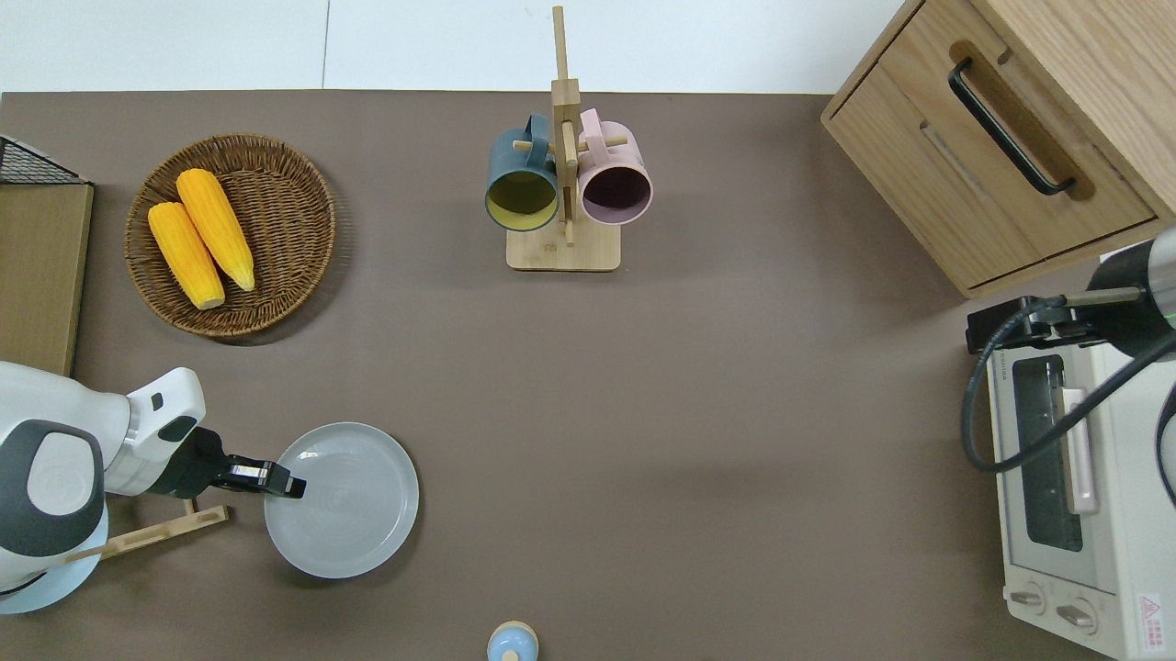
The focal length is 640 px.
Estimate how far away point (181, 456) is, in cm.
62.6
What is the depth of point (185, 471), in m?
0.63
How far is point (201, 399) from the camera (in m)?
0.61
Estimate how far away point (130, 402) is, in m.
0.60
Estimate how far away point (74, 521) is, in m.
0.49
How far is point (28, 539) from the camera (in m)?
0.47
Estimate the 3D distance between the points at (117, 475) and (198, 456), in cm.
7.3
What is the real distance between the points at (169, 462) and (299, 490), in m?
0.16
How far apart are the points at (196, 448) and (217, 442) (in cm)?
2.6
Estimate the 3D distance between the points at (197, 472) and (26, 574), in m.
0.16
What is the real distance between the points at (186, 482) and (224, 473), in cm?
3.6
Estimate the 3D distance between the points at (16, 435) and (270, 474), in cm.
22.9
